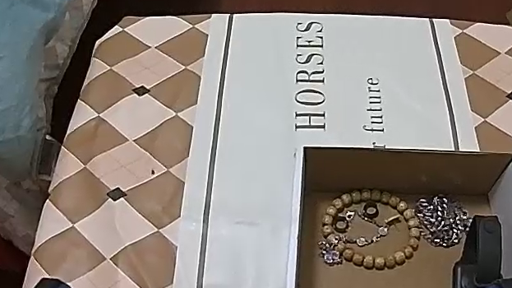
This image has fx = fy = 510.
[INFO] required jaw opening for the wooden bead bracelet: 82 mm
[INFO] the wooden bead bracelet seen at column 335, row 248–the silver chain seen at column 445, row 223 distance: 98 mm
